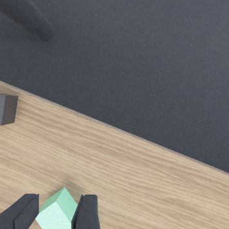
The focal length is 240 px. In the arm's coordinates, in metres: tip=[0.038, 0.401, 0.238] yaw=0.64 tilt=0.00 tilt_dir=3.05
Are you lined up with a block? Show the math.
Block: at (58, 219)
Spot straight below the gripper: (88, 153)
Error right in the image ≈ -0.028 m
Error up in the image ≈ -0.063 m
Image right, in the arm's axes = (cos(yaw), sin(yaw)) = (cos(0.64), sin(0.64)) = (0.802, 0.597)
Image up, in the arm's axes = (-sin(yaw), cos(yaw)) = (-0.597, 0.802)
Move = error right * image right + error up * image up = -0.028 * (0.802, 0.597) + (-0.063) * (-0.597, 0.802) = (0.015, -0.067) m
Goal = tip + move = (0.038, 0.401) + (0.015, -0.067) = (0.053, 0.334) m
Length of the move = sqrt(0.015^2 + (-0.067)^2) = 0.069 m
Lined up (within 0.02 m)? 0.069 >= 0.02, so no
